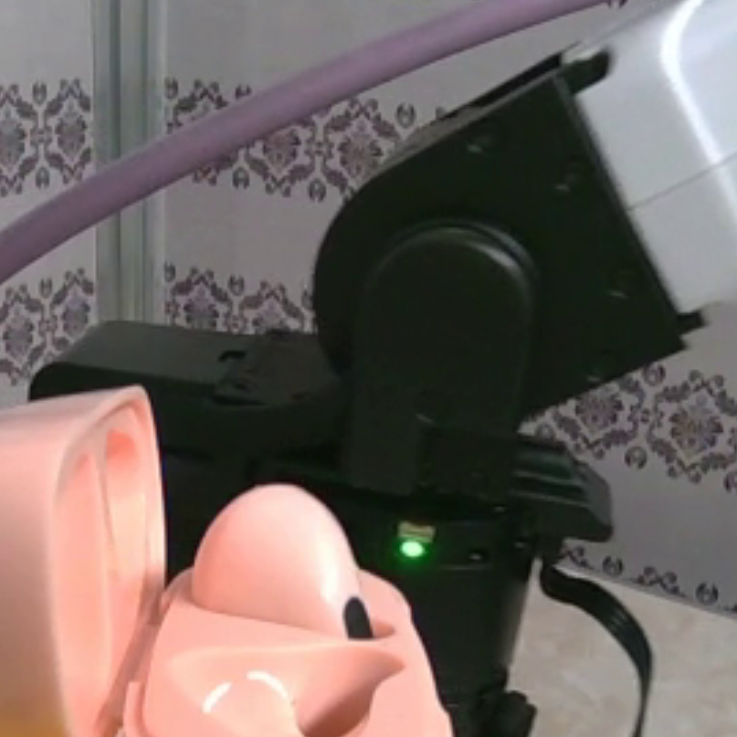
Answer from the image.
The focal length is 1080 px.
Starting at the lid and applying the offset to the seated earbud near (272, 560) twice, on which side of the seated earbud near (272, 560) do you land, left or right? Return JSON. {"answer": "right"}
From the camera's view, to catch the seated earbud near (272, 560) before it topples sideways into the lid, put the support on its right or left side? Return JSON. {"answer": "left"}
